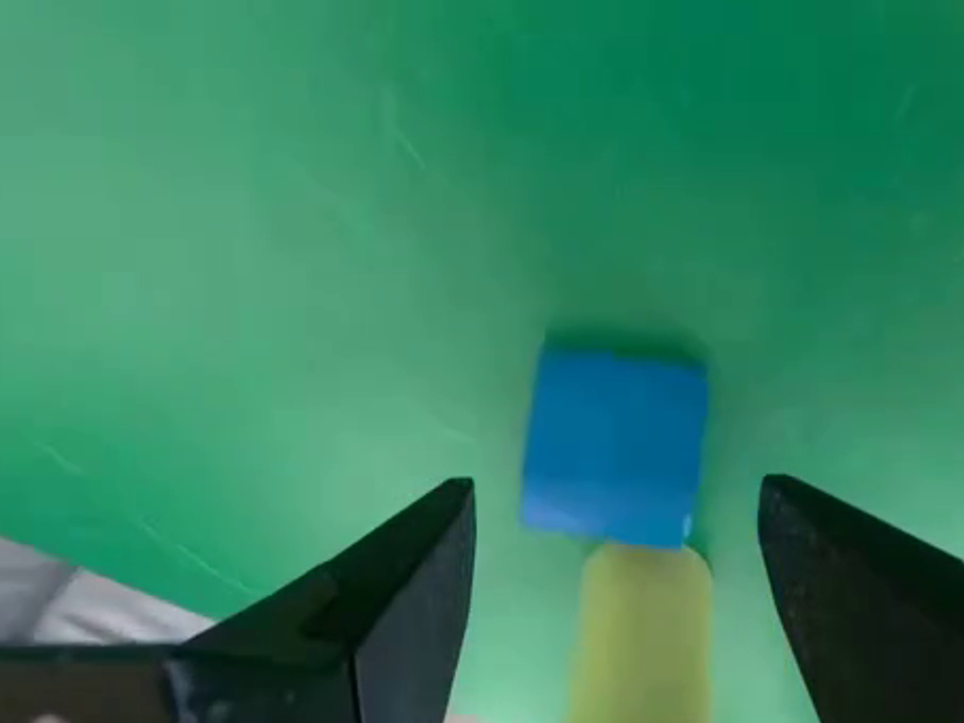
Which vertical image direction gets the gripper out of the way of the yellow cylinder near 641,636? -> up
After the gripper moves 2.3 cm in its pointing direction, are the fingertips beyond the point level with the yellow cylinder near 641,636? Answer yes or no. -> yes
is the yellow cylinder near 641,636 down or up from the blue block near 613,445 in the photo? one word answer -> down
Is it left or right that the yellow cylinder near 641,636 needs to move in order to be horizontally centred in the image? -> left
